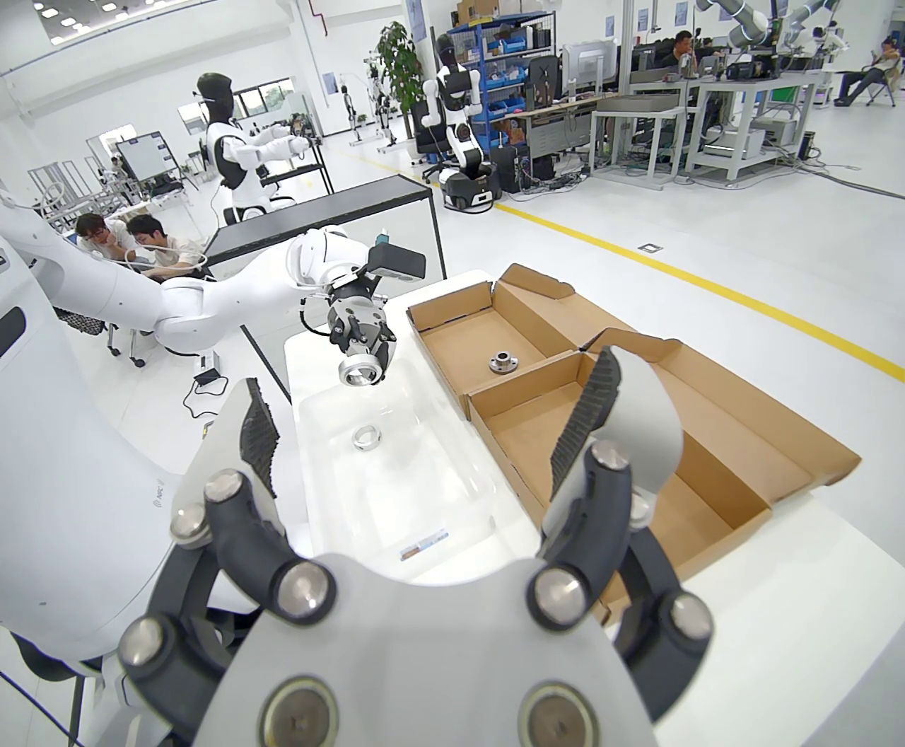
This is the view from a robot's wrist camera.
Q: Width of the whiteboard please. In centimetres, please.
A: Approx. 52 cm
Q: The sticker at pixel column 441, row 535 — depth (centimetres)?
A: Approx. 44 cm
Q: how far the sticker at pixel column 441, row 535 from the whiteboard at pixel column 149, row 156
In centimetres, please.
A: Approx. 580 cm
